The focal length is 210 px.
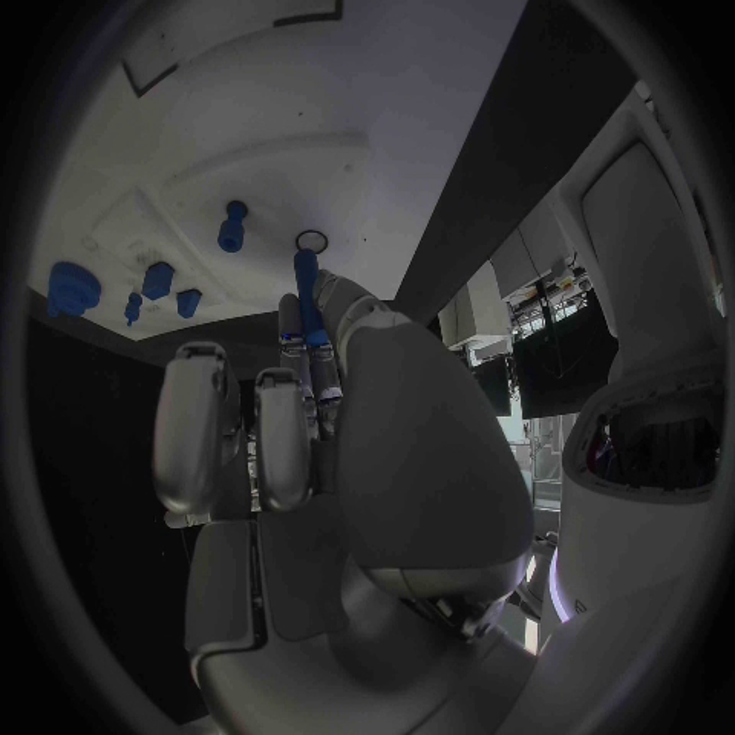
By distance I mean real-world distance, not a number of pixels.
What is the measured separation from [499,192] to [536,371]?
3.716 feet

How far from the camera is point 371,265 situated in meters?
0.175

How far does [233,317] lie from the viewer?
21.6cm

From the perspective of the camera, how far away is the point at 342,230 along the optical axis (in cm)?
12.6

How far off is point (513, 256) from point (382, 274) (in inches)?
39.48

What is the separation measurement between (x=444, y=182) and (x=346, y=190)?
60mm

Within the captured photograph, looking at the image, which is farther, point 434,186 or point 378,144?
point 434,186

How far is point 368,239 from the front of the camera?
0.142 meters

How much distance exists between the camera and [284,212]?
0.331ft

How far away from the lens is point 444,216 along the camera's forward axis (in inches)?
5.16

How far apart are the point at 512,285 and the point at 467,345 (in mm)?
809

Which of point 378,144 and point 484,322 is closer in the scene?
point 378,144

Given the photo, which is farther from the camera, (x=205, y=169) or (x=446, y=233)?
(x=446, y=233)

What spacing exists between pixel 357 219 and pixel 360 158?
0.039 m

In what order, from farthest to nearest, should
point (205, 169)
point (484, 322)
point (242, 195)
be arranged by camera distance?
point (484, 322), point (242, 195), point (205, 169)

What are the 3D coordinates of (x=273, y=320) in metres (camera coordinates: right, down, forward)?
(-0.119, -0.049, 0.254)

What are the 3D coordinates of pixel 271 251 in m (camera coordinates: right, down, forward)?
(-0.065, -0.066, 0.130)

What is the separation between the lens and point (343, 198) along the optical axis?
10.2 cm

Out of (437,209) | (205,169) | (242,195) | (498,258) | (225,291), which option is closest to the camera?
(205,169)

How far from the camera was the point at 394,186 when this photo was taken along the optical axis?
0.102 m

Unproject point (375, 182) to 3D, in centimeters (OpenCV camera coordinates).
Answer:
(0.7, -8.4, 9.9)

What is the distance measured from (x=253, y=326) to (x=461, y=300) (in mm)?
1549

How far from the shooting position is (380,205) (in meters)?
0.115
